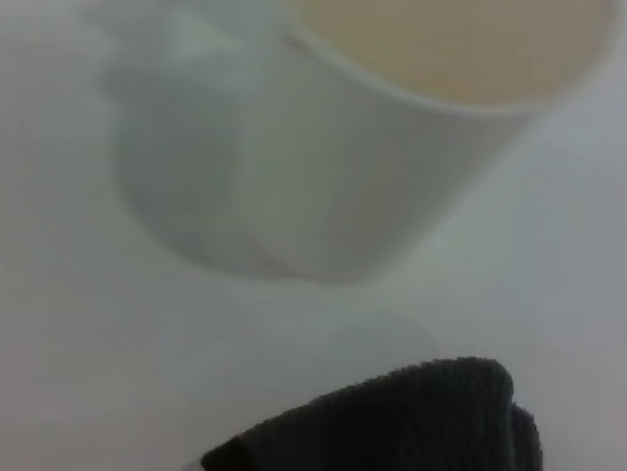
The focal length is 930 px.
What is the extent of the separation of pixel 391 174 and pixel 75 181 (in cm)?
8.6

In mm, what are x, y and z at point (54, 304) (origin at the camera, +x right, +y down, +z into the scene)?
(-58, 16, 207)

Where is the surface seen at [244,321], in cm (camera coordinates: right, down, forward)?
(-1.6, 2.0, 21.7)

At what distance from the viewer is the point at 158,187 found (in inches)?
9.05

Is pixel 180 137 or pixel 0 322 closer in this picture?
pixel 0 322

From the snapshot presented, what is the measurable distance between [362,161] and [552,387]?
3.36 inches

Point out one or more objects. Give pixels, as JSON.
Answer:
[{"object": "cup", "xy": [426, 54]}]

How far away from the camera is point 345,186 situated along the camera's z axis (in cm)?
18.9

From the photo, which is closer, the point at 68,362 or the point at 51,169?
the point at 68,362

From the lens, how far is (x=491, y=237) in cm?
24.8

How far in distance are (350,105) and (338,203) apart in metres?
0.04

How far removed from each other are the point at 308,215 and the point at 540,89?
0.06 meters

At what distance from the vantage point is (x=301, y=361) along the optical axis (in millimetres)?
216

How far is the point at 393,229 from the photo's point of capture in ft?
0.68

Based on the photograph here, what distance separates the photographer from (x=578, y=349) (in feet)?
0.78

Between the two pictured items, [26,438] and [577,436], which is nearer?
[26,438]

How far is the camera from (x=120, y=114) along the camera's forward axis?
23.8 cm

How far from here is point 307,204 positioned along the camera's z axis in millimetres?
203
